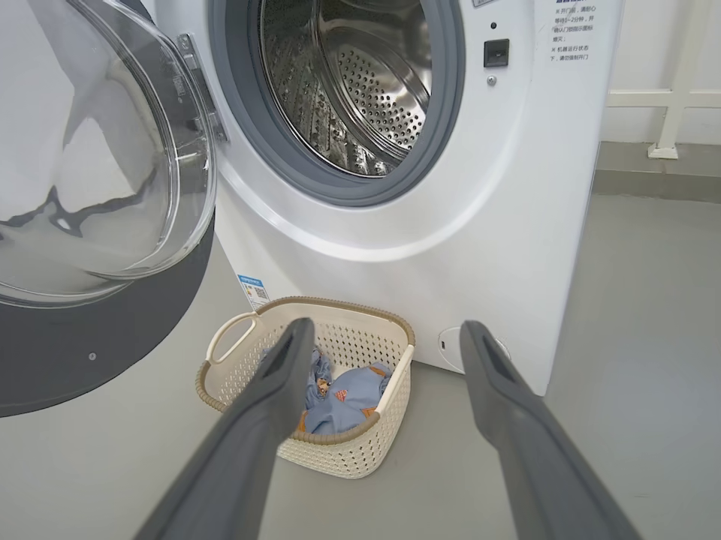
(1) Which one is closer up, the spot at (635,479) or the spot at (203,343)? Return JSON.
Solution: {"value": "spot at (635,479)"}
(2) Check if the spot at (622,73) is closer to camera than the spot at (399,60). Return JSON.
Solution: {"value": false}
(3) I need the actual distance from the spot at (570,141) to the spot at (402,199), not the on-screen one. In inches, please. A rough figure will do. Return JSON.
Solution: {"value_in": 8}
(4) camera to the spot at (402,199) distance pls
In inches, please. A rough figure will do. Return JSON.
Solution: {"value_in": 18}
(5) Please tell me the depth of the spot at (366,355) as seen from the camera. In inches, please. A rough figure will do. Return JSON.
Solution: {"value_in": 24}
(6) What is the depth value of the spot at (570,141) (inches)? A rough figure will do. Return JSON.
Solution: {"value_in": 12}
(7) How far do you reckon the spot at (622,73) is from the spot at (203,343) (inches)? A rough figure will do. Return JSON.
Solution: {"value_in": 47}
